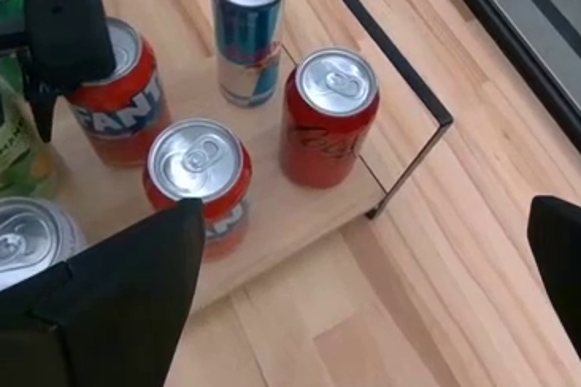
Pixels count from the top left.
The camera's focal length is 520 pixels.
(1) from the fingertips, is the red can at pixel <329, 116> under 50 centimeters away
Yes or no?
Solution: Yes.
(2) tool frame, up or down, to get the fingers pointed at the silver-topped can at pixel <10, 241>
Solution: Down.
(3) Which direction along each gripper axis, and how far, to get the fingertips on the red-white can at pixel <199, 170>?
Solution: 8.5 centimeters left, then 7.4 centimeters down, then 17.7 centimeters forward.
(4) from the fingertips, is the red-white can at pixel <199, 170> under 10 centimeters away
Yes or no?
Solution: No.
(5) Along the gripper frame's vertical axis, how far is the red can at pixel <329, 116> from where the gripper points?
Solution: 5.5 centimeters down.
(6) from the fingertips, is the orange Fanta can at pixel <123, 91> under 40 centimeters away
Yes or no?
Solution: Yes.
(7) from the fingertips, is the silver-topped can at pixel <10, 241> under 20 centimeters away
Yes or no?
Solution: No.
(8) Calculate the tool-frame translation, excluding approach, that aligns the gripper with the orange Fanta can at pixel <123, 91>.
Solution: 14.0 centimeters left, then 3.9 centimeters down.
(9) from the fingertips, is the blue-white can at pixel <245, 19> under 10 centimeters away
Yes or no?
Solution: No.
